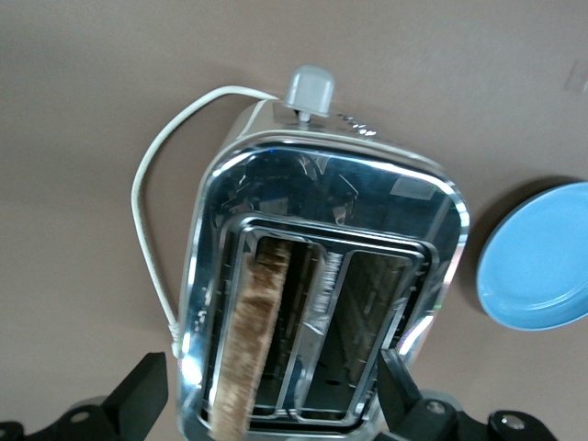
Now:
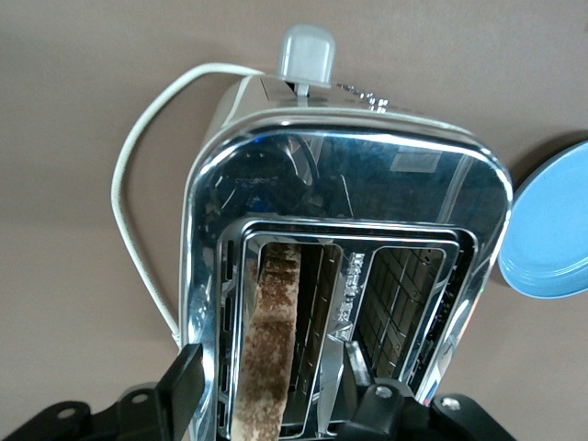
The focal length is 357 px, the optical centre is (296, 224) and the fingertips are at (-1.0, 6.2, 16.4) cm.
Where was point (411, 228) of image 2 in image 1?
[381, 237]
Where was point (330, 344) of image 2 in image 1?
[308, 332]
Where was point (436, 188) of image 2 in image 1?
[403, 205]
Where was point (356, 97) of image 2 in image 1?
[349, 127]
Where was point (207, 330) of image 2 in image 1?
[204, 306]
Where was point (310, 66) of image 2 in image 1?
[312, 99]
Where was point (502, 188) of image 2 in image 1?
[456, 212]
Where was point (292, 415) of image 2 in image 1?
[268, 398]
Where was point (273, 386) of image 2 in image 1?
[252, 350]
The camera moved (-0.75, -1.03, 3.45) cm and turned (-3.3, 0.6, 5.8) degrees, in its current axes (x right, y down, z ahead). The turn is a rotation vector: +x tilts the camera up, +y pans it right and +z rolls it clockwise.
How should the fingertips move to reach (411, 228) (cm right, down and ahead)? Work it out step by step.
In image 1: (381, 237)
Lens distortion: small
With the camera's turn undone = (381, 237) rotated by (3.3, -0.6, -5.8) degrees = (377, 208)
Parallax in x = 377 - 411 = -34 px
Pixels from centre = 377 - 296 = 81 px
Depth = (focal length * move right - pixels from centre * move ahead) / parallax = (357 * (-0.75) - 81 * 3.45) / (-34) = (-267.75 - 279.45) / (-34) = -547.2 / (-34) = 16.1 cm
Right of the camera = (x - centre x) * depth / focal length = (411 - 296) * 16.1 / 357 = 5.2 cm
Down from the camera = (y - centre y) * depth / focal length = (228 - 224) * 16.1 / 357 = 0.2 cm
From the fingertips = (right, down, depth) - fingertips = (5.2, 0.2, 16.1) - (-1.0, 6.2, 16.4) = (6.2, -6.0, -0.3) cm
Would the fingertips close on that exact spot? no
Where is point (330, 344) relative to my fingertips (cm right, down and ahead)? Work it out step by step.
In image 1: (308, 332)
Lens distortion: small
With the camera's turn undone = (308, 332) rotated by (3.3, -0.6, -5.8) degrees = (314, 308)
Parallax in y = 308 - 344 = -36 px
Pixels from centre = 308 - 224 = 84 px
Depth = (focal length * move down - pixels from centre * move ahead) / parallax = (357 * (-1.03) - 84 * 3.45) / (-36) = (-367.71 - 289.8) / (-36) = -657.51 / (-36) = 18.3 cm
Right of the camera = (x - centre x) * depth / focal length = (330 - 296) * 18.3 / 357 = 1.7 cm
Down from the camera = (y - centre y) * depth / focal length = (344 - 224) * 18.3 / 357 = 6.2 cm
From the fingertips = (right, down, depth) - fingertips = (1.7, 6.2, 18.3) - (-1.0, 6.2, 16.4) = (2.7, 0.0, 1.9) cm
Would the fingertips close on that exact spot? no
